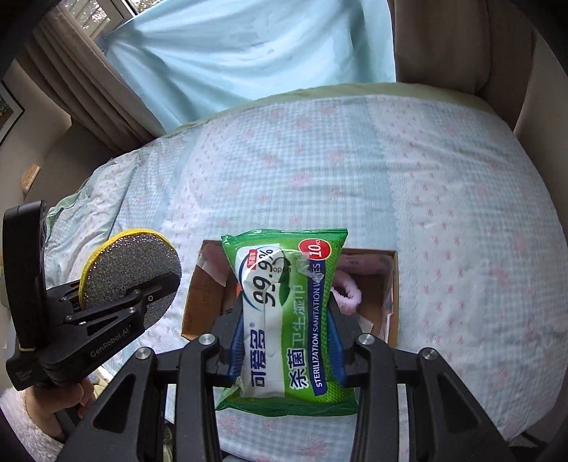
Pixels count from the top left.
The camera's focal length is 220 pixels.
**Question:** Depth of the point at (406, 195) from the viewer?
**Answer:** About 39.6cm.

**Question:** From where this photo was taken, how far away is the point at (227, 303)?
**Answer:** About 41.4cm.

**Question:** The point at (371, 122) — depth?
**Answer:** About 49.0cm.

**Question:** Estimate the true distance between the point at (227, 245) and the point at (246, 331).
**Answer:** About 5.4cm.

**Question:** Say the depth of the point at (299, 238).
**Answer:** About 12.1cm.

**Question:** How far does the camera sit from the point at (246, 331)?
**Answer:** About 9.4cm.

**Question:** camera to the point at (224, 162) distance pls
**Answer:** About 59.9cm.

